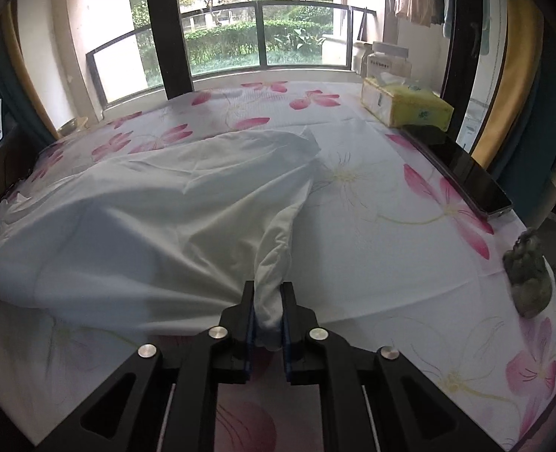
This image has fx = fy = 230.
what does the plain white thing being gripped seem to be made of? some kind of fabric
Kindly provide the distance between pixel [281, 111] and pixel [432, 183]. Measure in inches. 8.8 inches
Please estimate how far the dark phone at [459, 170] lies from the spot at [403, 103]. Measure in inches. 4.3 inches
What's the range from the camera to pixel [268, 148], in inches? 7.3 inches
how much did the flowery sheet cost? can't tell from the photo
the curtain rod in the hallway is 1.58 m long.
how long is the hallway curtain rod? the hallway curtain rod is 1.58 m long.
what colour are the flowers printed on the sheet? the flowers are pink.
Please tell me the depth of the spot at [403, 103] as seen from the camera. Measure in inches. 9.1 inches
